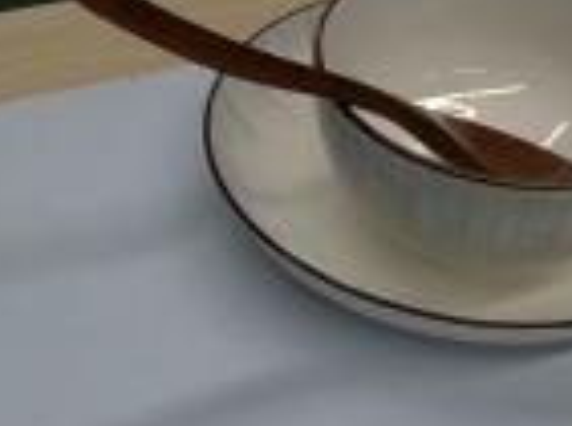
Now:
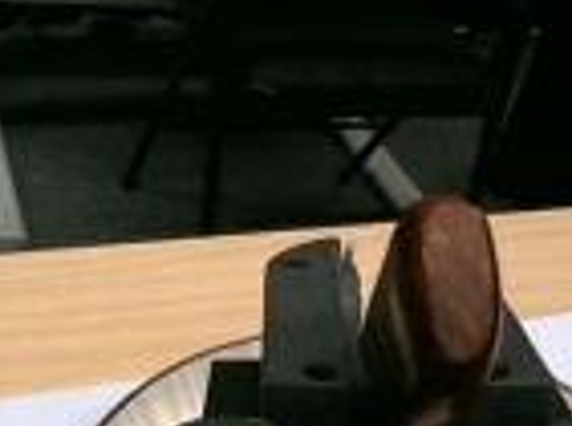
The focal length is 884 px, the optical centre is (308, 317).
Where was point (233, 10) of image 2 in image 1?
out of view
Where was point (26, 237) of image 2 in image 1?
hidden
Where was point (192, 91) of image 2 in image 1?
out of view
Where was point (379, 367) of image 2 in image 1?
on the gripper
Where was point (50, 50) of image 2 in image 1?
out of view
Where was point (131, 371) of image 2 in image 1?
hidden
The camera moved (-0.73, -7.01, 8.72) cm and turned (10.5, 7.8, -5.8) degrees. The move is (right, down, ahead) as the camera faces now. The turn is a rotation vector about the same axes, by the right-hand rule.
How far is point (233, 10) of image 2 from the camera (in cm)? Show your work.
Match in image 1: out of view, so can't triangulate
Depth ≈ 115.6 cm
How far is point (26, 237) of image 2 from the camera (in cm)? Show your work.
Match in image 1: hidden, so can't triangulate
Depth ≈ 141.8 cm
